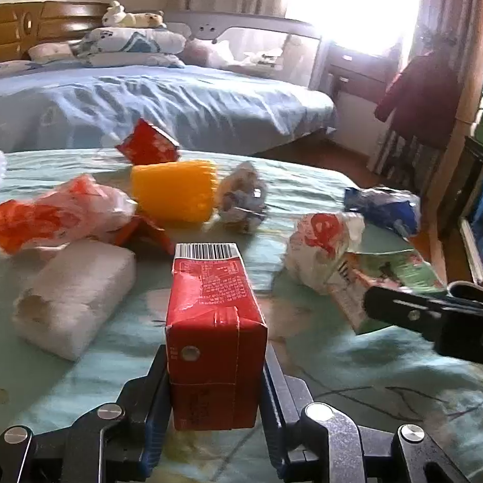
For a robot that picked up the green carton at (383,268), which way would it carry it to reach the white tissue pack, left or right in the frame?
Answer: Left.
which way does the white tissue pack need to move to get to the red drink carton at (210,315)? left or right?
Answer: Right.
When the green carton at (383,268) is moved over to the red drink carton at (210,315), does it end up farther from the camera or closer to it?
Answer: Closer.
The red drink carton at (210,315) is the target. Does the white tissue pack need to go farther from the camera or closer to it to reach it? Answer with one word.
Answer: Closer.
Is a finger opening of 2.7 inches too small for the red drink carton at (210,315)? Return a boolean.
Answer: False
